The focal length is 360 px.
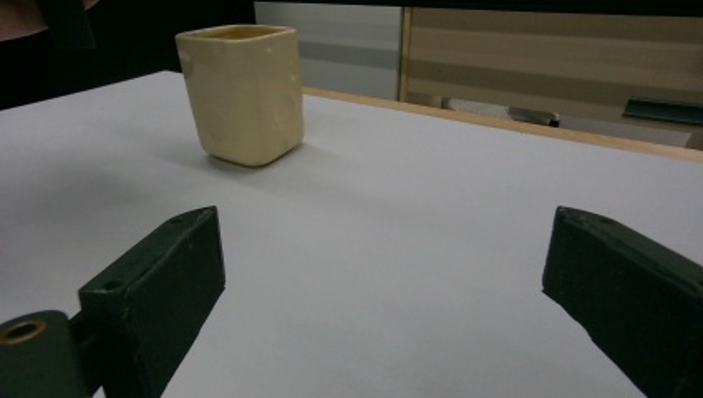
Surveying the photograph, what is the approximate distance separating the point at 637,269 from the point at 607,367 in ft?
0.419

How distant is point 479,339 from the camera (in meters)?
0.175

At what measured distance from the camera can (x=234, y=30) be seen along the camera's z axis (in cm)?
33.8

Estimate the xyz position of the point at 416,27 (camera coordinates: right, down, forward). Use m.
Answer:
(0.256, -0.664, 1.393)

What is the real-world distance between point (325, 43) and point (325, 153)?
4.584ft

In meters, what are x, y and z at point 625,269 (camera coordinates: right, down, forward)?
(0.054, 0.014, 0.071)

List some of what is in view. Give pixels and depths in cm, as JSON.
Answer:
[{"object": "cream square cup", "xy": [246, 90], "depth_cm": 28.5}]

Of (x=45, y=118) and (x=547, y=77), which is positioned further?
(x=547, y=77)

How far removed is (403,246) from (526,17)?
1.281 meters

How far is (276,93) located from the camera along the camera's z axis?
30.6cm

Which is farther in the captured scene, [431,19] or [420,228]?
[431,19]

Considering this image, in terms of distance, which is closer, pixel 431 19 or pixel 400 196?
pixel 400 196

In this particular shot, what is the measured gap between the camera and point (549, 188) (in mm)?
294

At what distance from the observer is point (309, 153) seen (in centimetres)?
35.4

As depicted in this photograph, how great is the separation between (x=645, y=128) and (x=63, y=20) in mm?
1787

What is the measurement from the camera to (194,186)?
11.93 inches

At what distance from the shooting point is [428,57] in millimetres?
1431

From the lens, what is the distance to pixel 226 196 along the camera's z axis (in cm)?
28.9
